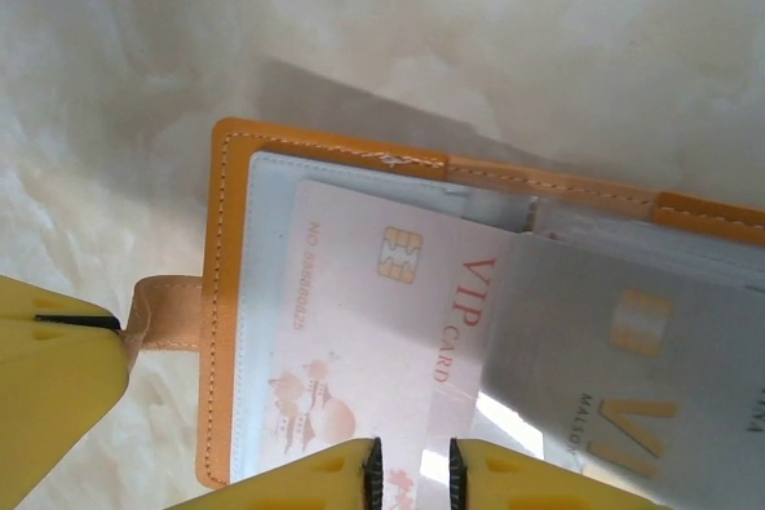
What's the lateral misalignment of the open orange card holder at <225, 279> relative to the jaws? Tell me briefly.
48 mm to the left or so.
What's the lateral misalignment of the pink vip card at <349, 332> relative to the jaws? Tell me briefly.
15 mm to the left or so.
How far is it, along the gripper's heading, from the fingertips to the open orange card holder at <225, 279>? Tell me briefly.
46 mm from the fingertips.
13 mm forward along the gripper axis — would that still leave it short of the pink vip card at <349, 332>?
yes
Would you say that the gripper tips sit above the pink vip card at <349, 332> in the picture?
No.
